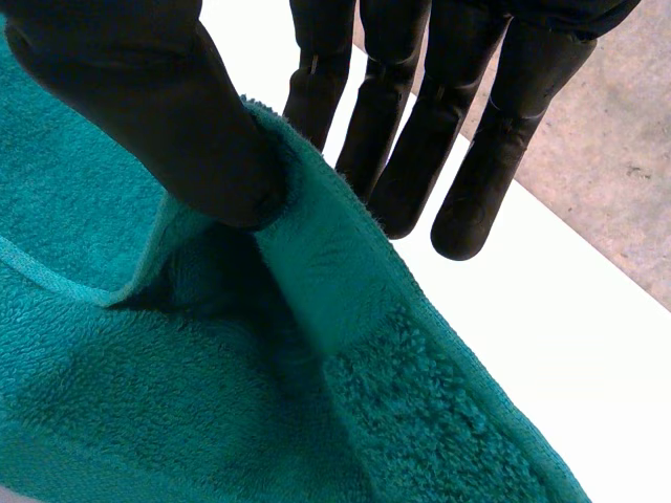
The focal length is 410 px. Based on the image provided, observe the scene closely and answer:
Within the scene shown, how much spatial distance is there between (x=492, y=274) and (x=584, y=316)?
125 mm

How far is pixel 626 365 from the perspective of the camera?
0.39 metres

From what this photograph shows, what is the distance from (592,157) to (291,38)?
1.403 feet

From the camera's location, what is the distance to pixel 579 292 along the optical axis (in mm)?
446

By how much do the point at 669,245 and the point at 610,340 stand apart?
239mm

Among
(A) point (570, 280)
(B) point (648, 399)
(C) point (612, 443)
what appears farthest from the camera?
(A) point (570, 280)

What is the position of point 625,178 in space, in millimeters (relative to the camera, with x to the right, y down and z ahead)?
(387, -92, 540)

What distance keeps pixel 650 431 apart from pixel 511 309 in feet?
0.47

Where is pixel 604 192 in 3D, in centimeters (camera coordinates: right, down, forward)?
(37.1, -7.6, 55.7)

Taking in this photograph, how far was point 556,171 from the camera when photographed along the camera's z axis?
57.9 cm

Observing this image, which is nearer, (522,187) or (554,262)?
(554,262)

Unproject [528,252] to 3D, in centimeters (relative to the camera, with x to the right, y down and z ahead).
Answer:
(21.4, 0.4, 44.6)

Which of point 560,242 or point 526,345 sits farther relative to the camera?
point 560,242

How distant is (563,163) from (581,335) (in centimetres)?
29.2

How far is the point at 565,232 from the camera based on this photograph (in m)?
0.57

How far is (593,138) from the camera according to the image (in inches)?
21.34

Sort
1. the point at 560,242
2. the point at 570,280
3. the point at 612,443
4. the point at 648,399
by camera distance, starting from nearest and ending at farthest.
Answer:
the point at 612,443, the point at 648,399, the point at 570,280, the point at 560,242

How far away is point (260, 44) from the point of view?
0.45 meters

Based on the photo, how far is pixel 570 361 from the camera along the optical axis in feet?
1.12

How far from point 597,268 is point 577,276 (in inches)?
3.17

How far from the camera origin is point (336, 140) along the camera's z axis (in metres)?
0.40

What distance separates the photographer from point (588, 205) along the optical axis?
0.57m
